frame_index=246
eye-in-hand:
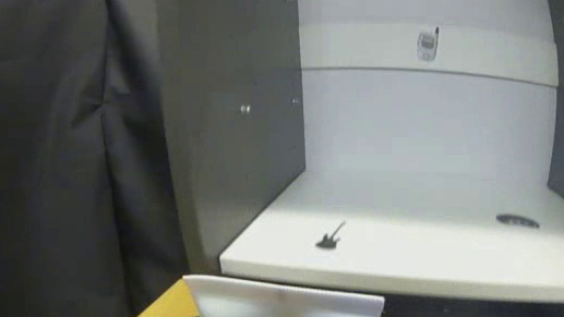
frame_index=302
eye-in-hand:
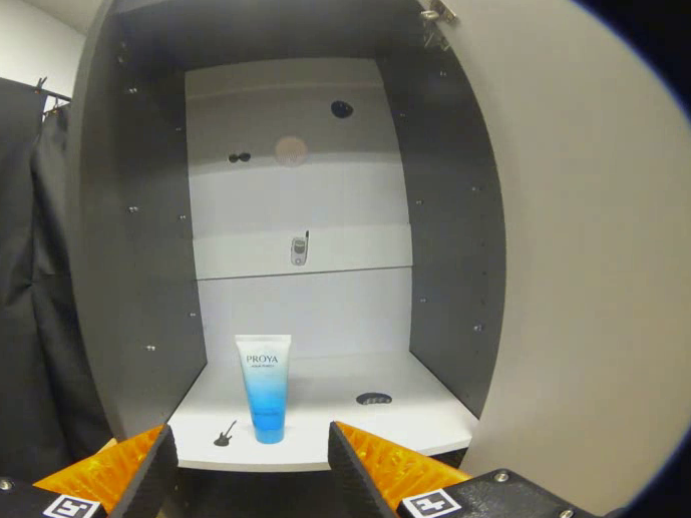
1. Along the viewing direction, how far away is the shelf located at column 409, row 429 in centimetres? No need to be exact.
Approximately 30 centimeters
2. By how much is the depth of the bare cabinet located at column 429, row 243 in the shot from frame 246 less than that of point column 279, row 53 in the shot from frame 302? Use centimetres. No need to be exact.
22 centimeters
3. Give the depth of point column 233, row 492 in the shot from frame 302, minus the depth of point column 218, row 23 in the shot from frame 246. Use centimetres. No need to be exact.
9 centimeters
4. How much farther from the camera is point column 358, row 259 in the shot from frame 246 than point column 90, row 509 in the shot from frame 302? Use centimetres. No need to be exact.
19 centimeters
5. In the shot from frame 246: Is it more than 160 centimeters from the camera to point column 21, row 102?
Nope
